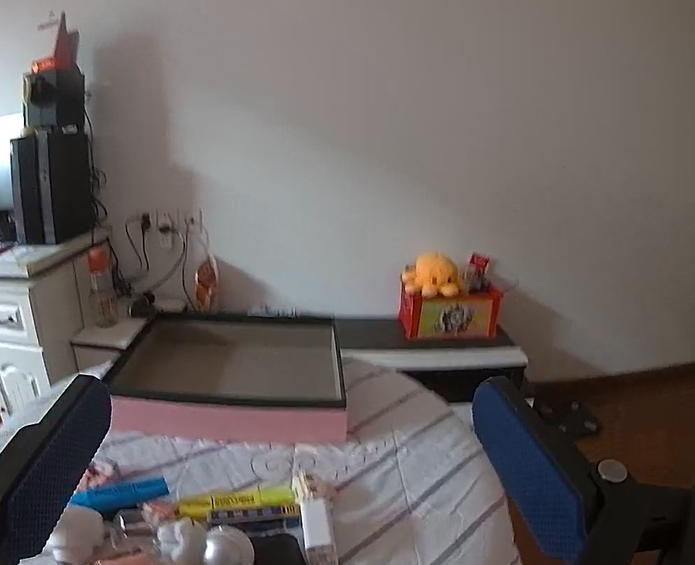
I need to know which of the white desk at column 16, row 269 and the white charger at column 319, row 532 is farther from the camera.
I think the white desk.
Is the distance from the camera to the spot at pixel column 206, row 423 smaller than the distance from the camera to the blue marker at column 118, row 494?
no
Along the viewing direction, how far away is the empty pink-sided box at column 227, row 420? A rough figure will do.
It's roughly 43 cm from the lens.
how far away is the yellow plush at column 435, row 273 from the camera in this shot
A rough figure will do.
Its depth is about 137 cm.
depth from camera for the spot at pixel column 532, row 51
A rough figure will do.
I'd estimate 138 cm.
